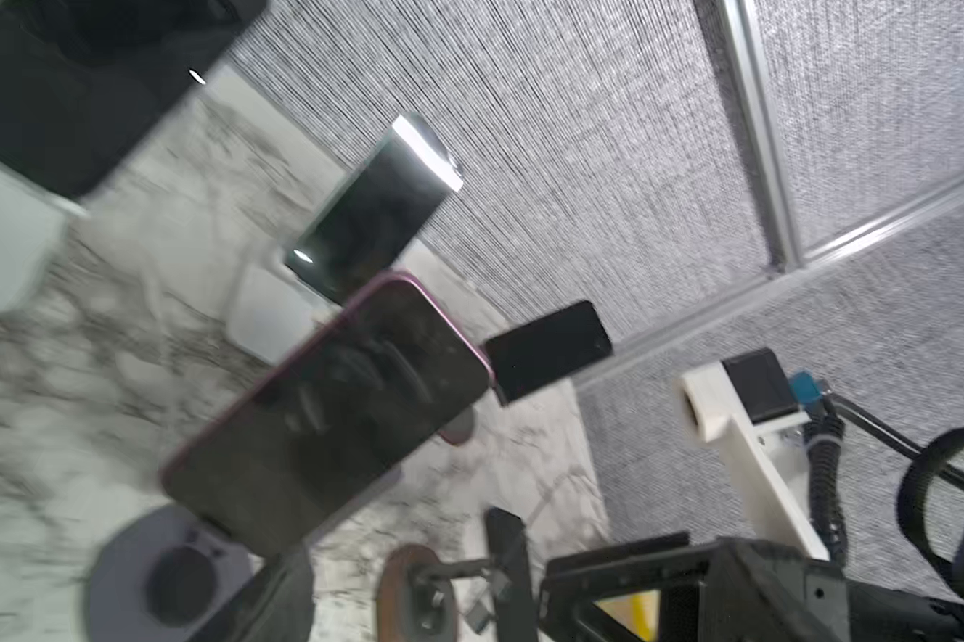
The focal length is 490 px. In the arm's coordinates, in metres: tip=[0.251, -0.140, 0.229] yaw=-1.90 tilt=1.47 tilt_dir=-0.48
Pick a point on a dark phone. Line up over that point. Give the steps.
Dark phone: at (512, 597)
Going straight down, the gripper lands: below the image
Offset right in the image ≈ 0.340 m
Offset up in the image ≈ 0.155 m
Image right, in the arm's axes = (cos(yaw), sin(yaw)) = (cos(-1.90), sin(-1.90)) = (-0.323, -0.946)
Image up, in the arm's axes = (-sin(yaw), cos(yaw)) = (0.946, -0.323)
Move = offset right × image right + offset up × image up = 0.340 × (-0.323, -0.946) + 0.155 × (0.946, -0.323) = (0.037, -0.372) m
Target = tip + move = (0.251, -0.140) + (0.037, -0.372) = (0.288, -0.512) m
Distance to move = √(0.037² + (-0.372)²) = 0.374 m
Lined up before moving (within 0.02 m)? 0.374 ≥ 0.02, so no
